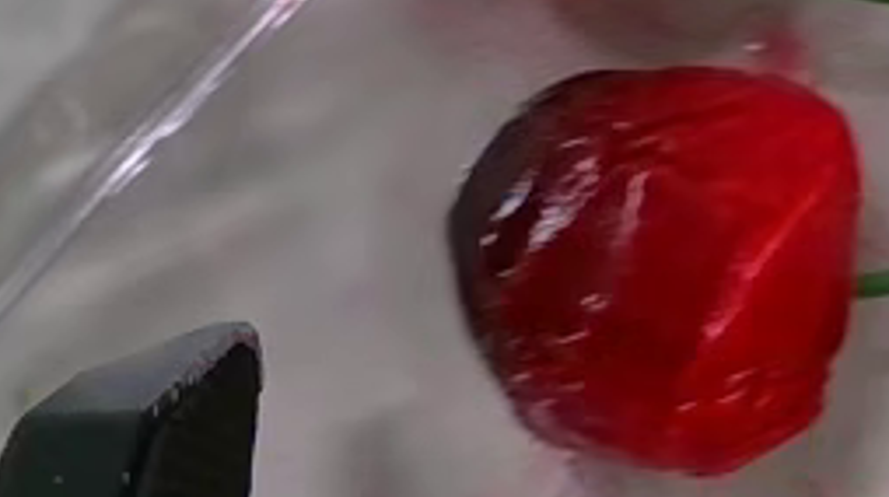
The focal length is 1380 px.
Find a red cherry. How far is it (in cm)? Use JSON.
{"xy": [656, 222], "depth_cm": 9.4}
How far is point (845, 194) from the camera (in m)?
0.10
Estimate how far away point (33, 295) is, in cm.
12.3
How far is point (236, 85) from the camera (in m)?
0.12
